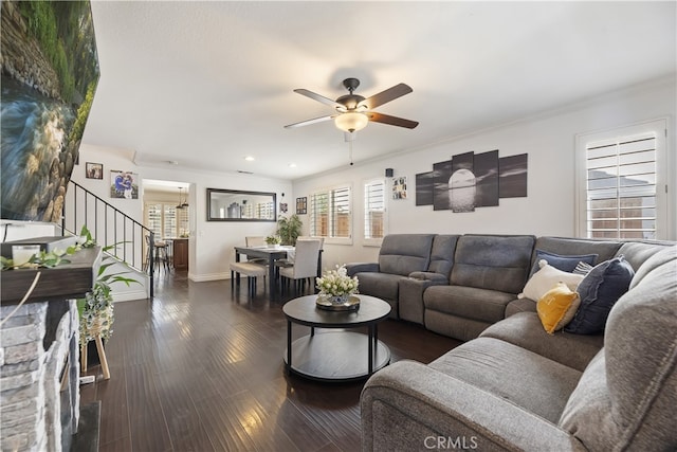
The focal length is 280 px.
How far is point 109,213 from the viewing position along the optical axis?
15.8ft

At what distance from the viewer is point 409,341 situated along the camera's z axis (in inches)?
110

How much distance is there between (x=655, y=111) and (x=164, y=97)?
4464 mm

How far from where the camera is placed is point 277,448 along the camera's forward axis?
1471mm

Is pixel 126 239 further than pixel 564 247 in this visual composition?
Yes

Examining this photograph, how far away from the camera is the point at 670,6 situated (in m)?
1.63

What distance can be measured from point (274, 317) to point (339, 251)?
257 cm

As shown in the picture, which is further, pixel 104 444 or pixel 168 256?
pixel 168 256

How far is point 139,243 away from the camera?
509 centimetres

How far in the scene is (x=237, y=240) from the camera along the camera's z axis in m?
6.53

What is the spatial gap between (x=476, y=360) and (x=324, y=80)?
2.27 metres

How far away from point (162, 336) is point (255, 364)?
1.29 m

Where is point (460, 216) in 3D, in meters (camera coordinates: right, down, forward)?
(1.70, -0.13, 3.94)

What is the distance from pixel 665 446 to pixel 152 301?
17.1 feet

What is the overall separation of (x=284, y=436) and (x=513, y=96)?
334cm

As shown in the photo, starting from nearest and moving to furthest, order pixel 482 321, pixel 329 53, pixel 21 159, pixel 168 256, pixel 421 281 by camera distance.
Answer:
pixel 21 159 → pixel 329 53 → pixel 482 321 → pixel 421 281 → pixel 168 256

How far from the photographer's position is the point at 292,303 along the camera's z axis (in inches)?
98.5

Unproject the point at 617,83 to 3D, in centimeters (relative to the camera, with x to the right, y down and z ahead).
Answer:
(244, -125, 249)

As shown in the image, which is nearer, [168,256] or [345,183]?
[345,183]

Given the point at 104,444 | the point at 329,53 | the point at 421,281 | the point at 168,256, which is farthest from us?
the point at 168,256

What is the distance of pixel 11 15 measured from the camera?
0.88 m

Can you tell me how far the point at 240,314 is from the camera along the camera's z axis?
368 cm

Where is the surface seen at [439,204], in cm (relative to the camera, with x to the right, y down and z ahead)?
(148, -31, 416)
